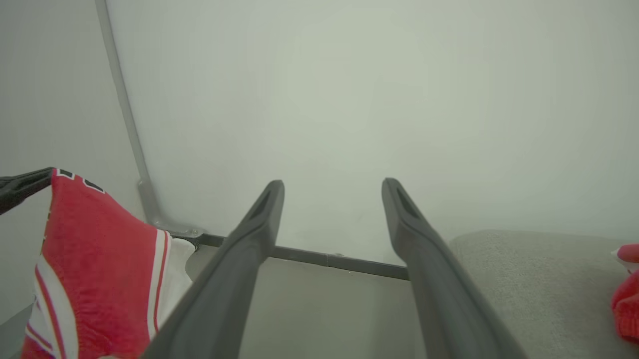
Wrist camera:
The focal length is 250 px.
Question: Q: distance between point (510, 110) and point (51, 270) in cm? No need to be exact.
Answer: 73 centimeters

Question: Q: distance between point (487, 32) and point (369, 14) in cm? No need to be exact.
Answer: 23 centimeters

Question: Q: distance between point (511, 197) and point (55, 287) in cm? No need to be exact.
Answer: 77 centimeters

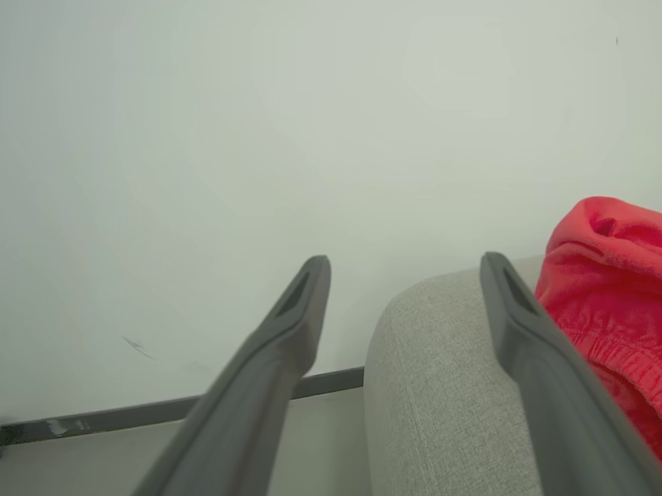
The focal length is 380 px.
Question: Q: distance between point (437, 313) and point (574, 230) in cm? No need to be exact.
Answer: 18 centimeters

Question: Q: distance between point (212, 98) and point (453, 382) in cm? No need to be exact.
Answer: 51 centimeters

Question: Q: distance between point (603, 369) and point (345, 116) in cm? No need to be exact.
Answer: 51 centimeters

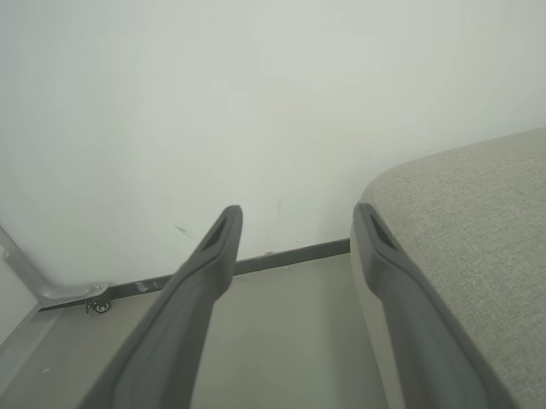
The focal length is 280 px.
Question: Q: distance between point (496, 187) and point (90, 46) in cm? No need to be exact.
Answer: 70 centimeters

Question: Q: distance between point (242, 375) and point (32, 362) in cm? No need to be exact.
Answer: 61 centimeters

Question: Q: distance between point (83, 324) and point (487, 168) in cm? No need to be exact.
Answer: 101 centimeters

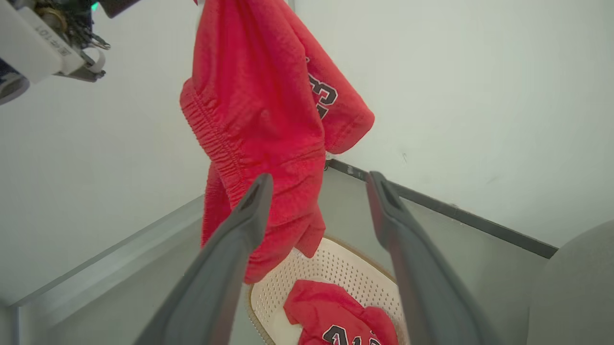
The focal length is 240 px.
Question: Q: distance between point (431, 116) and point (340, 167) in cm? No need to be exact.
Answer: 41 centimeters

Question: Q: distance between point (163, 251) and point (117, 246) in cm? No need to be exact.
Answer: 12 centimeters

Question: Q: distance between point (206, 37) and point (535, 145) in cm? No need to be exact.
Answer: 75 centimeters

